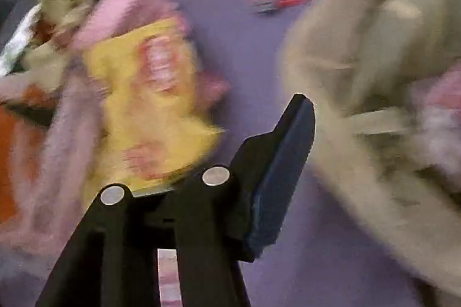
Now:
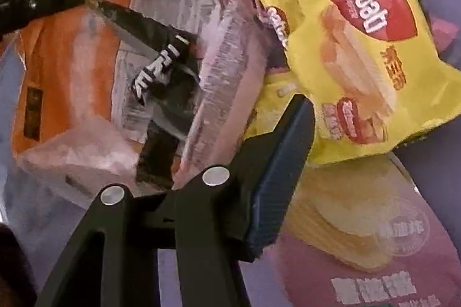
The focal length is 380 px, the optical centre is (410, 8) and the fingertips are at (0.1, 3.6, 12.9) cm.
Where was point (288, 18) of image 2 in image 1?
[108, 85]
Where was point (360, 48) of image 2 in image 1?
[151, 105]
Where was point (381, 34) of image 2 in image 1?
[170, 91]
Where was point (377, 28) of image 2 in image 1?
[169, 86]
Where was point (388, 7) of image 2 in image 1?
[177, 68]
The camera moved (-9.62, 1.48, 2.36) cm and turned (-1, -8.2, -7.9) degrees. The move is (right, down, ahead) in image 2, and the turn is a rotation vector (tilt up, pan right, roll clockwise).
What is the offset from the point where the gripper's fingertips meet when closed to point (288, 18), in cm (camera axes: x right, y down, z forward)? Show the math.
In image 1: (108, 85)
Lens distortion: too large to triangulate
Estimated depth: about 16.4 cm
Right of the camera: about -5.5 cm
Down from the camera: about 0.5 cm
From the fingertips = (right, down, depth) - fingertips = (-5.5, 0.5, 16.4) - (0.1, 3.6, 12.9) = (-5.6, -3.1, 3.5) cm
If I closed now, would that point be between the fingertips? no
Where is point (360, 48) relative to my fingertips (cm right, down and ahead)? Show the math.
In image 1: (151, 105)
Lens distortion: too large to triangulate
Estimated depth: about 15.7 cm
Right of the camera = (x - centre x) * depth / focal length = (360 - 410) * 15.7 / 380 = -2.1 cm
Down from the camera = (y - centre y) * depth / focal length = (48 - 8) * 15.7 / 380 = 1.7 cm
From the fingertips = (right, down, depth) - fingertips = (-2.1, 1.7, 15.7) - (0.1, 3.6, 12.9) = (-2.2, -1.9, 2.8) cm
If I closed now, would that point be between the fingertips? no
